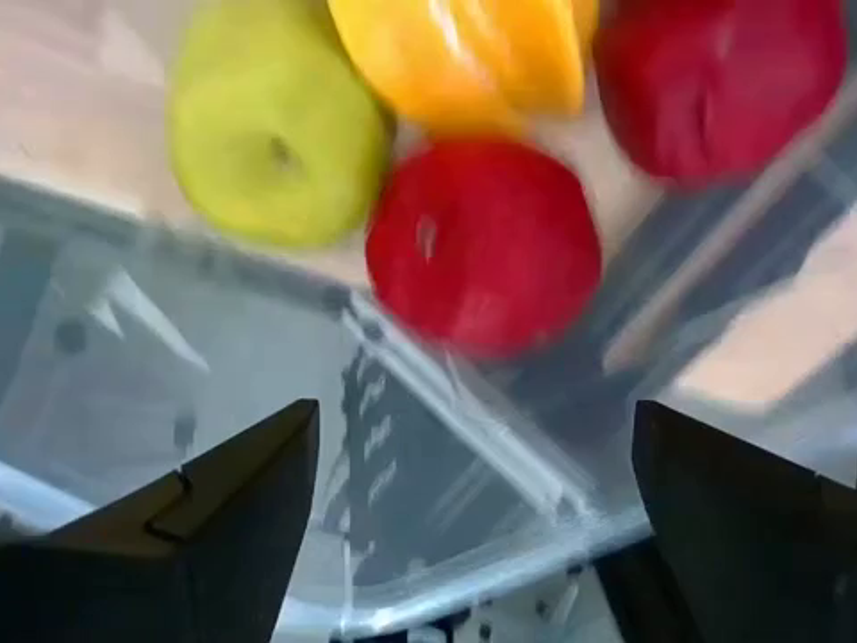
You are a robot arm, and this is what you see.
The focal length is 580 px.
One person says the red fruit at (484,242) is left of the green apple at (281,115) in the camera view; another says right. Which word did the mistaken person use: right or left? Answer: Left
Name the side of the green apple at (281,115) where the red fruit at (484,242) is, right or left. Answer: Right
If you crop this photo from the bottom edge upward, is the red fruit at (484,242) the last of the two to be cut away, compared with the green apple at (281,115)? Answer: No
